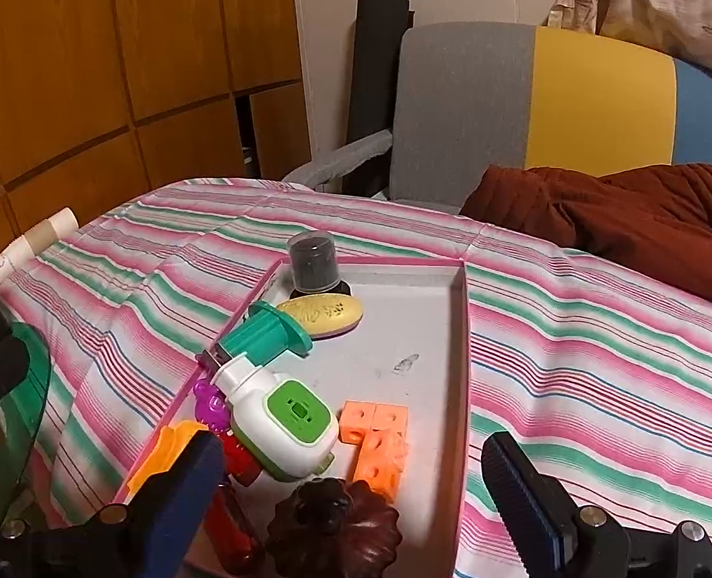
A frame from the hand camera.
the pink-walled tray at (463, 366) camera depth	10.0 inches.
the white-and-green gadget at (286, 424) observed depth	7.5 inches.
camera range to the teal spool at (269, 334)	11.3 inches.
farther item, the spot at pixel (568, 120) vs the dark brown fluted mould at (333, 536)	The spot at pixel (568, 120).
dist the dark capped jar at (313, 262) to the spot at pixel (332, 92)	50.6 inches.
